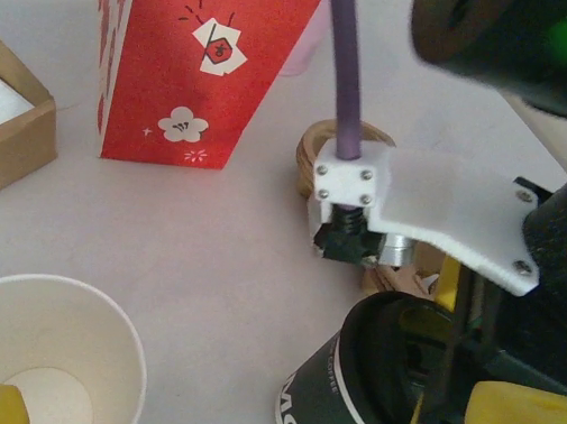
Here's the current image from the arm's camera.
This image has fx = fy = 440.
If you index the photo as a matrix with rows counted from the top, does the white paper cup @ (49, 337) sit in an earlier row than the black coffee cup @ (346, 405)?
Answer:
Yes
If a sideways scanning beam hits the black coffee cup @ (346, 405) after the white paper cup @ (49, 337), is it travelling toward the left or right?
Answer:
Right
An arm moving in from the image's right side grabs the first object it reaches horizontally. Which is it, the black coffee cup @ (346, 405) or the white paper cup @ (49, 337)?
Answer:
The black coffee cup
